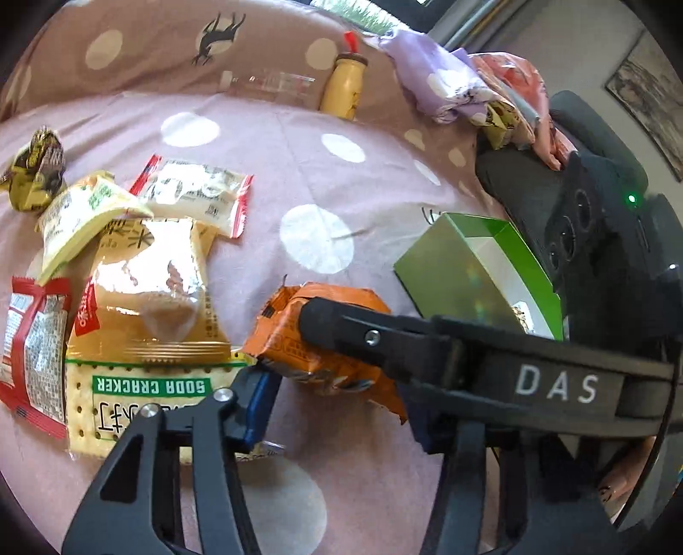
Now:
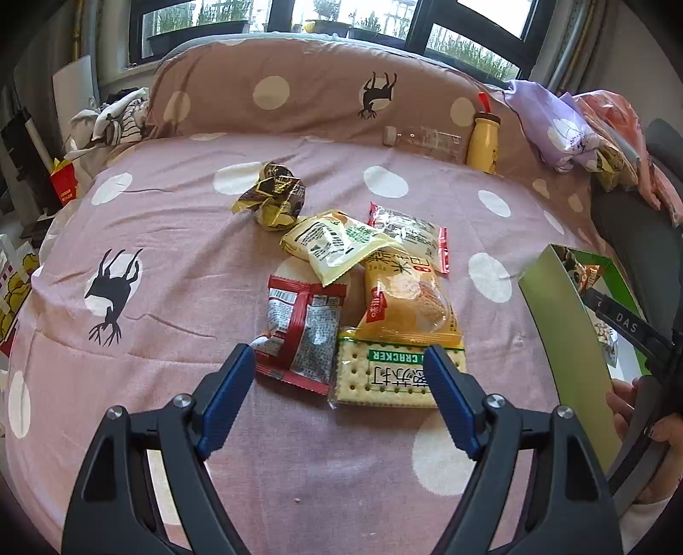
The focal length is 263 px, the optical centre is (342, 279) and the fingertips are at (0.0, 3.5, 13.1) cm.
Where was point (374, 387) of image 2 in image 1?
[103, 434]
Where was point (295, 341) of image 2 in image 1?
[20, 367]
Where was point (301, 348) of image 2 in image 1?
[29, 376]
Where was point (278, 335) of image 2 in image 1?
[5, 361]
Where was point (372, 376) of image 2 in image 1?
[98, 417]
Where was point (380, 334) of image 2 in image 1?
[102, 352]
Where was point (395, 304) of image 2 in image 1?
[108, 303]
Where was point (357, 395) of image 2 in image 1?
[86, 446]
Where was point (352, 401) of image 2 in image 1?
[85, 453]
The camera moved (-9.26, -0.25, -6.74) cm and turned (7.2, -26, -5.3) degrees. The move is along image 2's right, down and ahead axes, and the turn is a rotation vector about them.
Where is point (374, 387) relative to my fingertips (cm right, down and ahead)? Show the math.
Match in image 1: (103, 434)
Lens distortion: too large to triangulate
Estimated depth: about 15.9 cm
Right of the camera: about 2.0 cm
Down from the camera: about 7.0 cm
From the fingertips = (right, down, depth) - fingertips = (2.0, 7.0, 15.9) - (0.0, 3.5, 13.1) = (2.0, 3.5, 2.8) cm
Between the fingers? no
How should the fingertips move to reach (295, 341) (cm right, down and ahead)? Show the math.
Match in image 1: (20, 367)
Lens distortion: too large to triangulate
Estimated depth: about 16.5 cm
Right of the camera = (x - centre x) * depth / focal length = (295 - 342) * 16.5 / 263 = -2.9 cm
Down from the camera = (y - centre y) * depth / focal length = (341 - 279) * 16.5 / 263 = 3.9 cm
From the fingertips = (right, down, depth) - fingertips = (-2.9, 3.9, 16.5) - (0.0, 3.5, 13.1) = (-2.9, 0.4, 3.4) cm
Between the fingers? no
